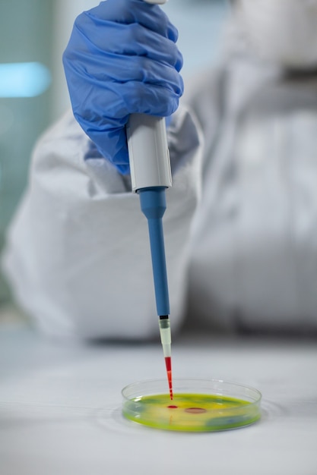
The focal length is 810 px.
the spot at 191,210 distance to camera (cm):
66.0
camera depth of the pipette white body near 148,152 (cm):
51.0
measured depth of the petri dish near 191,404 (cm):
52.1
the disposable pipette tip near 166,347 distance to camera (cm):
51.7
the spot at 96,251 minus the spot at 100,132 depth (cm):
14.3
camera range to the spot at 68,152 (cm):
64.9
